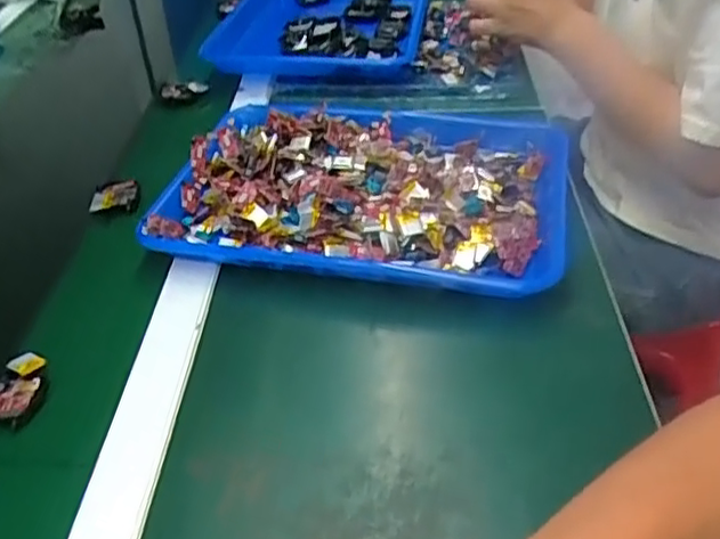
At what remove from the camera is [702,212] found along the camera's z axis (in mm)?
824

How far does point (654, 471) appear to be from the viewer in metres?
0.347

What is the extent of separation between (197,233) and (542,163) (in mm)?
311

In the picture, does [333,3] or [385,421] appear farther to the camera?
[333,3]

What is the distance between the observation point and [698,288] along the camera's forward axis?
849mm

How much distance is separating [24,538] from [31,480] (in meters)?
0.041

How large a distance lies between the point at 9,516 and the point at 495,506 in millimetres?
281

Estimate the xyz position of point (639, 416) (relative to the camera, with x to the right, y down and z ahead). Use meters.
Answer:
(0.176, 0.093, 0.458)

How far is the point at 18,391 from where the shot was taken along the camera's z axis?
18.44 inches

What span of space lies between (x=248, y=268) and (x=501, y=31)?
430 millimetres

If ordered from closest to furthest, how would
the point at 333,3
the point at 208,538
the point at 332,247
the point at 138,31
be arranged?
the point at 208,538, the point at 332,247, the point at 333,3, the point at 138,31

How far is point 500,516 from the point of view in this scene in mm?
398

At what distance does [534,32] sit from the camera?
796 mm

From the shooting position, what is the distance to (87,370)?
0.485 metres

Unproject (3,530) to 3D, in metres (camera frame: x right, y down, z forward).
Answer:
(-0.204, 0.150, 0.398)

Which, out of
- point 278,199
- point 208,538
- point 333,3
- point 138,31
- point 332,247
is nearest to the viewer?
point 208,538

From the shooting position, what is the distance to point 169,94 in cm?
82.8

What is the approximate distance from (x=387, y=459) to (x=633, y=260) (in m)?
0.522

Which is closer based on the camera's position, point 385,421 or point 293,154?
point 385,421

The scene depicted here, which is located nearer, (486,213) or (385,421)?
(385,421)

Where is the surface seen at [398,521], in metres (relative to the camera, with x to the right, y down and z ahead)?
(0.021, 0.138, 0.390)

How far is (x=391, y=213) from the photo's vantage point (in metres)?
0.567

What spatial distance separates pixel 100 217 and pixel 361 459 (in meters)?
0.372
